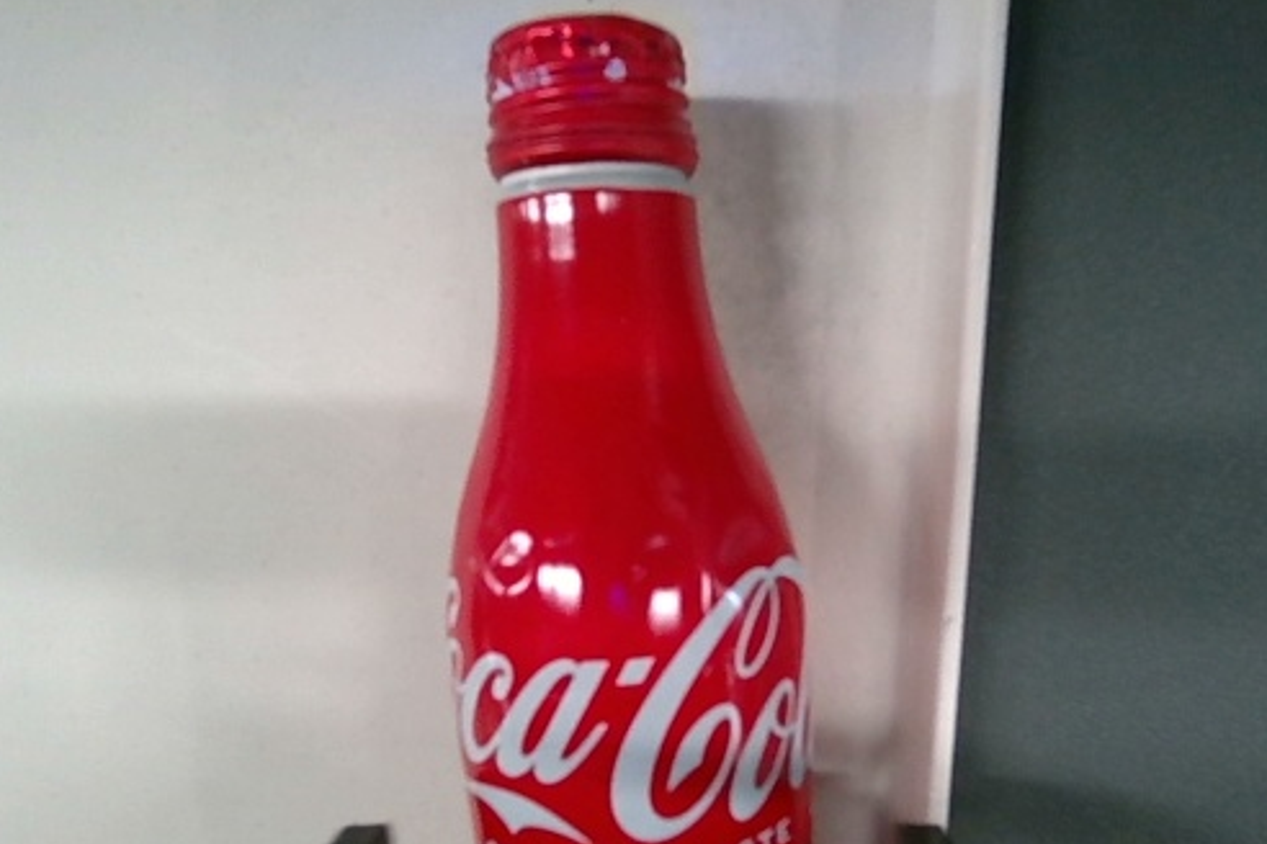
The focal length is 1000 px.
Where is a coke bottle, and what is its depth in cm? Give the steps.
Position in the image: (629, 647)
Endpoints: (457, 585), (799, 567)
Apparent size = √((799 − 457)² + (585 − 567)²) = 342 px
True size ≈ 4.6 cm
Depth = focal length × true size / apparent size = 1000 × 4.6 / 342 = 13.5 cm
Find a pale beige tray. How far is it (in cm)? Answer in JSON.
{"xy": [168, 410], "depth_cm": 18.8}
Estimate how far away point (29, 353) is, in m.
0.190
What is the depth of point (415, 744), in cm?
19.3
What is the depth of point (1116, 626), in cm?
17.4
